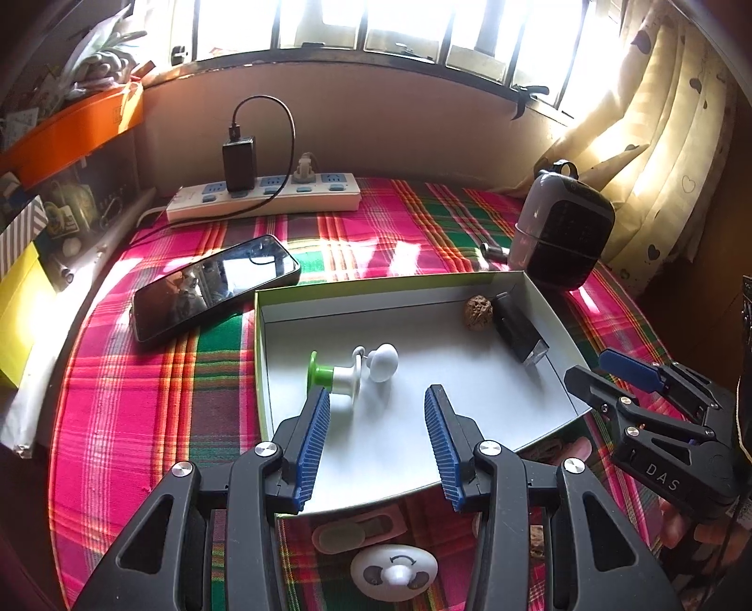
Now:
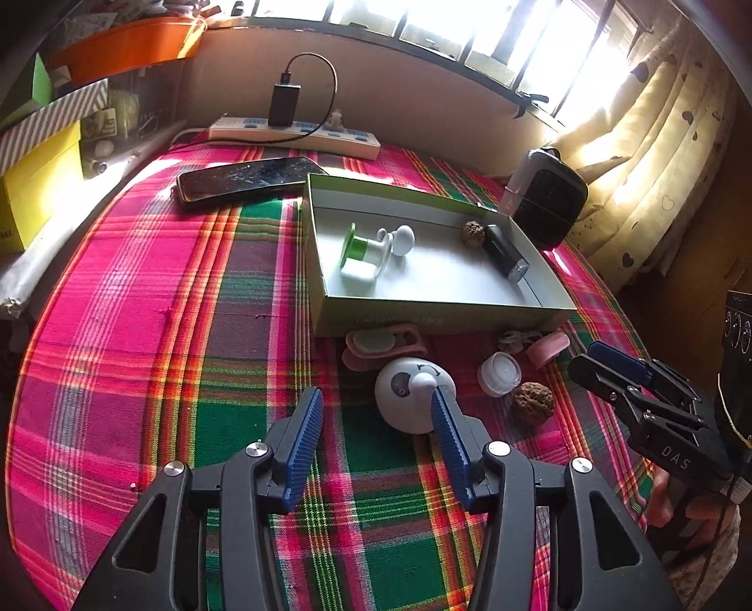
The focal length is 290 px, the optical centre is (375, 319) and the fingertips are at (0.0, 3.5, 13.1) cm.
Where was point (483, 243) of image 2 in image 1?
[492, 321]
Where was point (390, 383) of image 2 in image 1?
[363, 574]
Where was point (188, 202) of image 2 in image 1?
[141, 342]
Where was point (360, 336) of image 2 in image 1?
[326, 536]
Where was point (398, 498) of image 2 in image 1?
out of view
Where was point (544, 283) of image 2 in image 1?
[568, 357]
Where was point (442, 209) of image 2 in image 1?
[437, 288]
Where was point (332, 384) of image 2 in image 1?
[310, 563]
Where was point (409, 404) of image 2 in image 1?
[383, 589]
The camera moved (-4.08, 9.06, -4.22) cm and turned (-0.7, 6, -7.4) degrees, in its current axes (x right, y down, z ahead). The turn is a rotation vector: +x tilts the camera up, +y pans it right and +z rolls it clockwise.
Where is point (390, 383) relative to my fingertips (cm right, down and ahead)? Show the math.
Match in image 1: (363, 574)
Lens distortion: too large to triangulate
Depth ≈ 14.2 cm
Right of the camera = (x - centre x) · depth / focal length = (390 - 375) · 14.2 / 290 = 0.7 cm
Down from the camera = (y - centre y) · depth / focal length = (383 - 319) · 14.2 / 290 = 3.1 cm
From the fingertips = (right, down, depth) - fingertips = (0.7, 3.1, 14.2) - (0.0, 3.5, 13.1) = (0.7, -0.4, 1.1) cm
Would the fingertips close on that exact spot? maybe
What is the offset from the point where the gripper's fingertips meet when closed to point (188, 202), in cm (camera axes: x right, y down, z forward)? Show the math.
Match in image 1: (141, 342)
Lens distortion: too large to triangulate
Depth ≈ 19.5 cm
Right of the camera ≈ -16.0 cm
Down from the camera ≈ -10.0 cm
From the fingertips = (right, down, depth) - fingertips = (-16.0, -10.0, 19.5) - (0.0, 3.5, 13.1) = (-16.0, -13.5, 6.4) cm
Would the fingertips close on that exact spot? no
